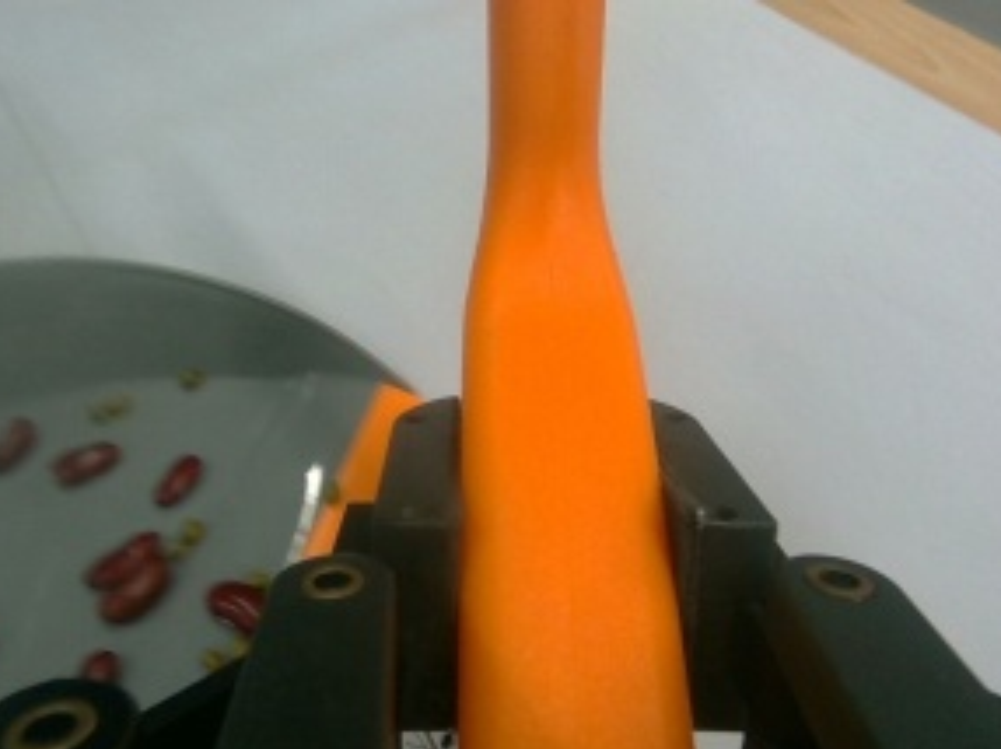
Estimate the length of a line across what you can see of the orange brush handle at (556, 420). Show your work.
True size ≈ 2.2 cm
Edges: (463, 424), (649, 418)
Apparent size = √((649 - 463)² + (424 - 418)²) = 186 px
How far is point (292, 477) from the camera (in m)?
0.19
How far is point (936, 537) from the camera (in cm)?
18.6
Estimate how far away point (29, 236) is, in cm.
24.2
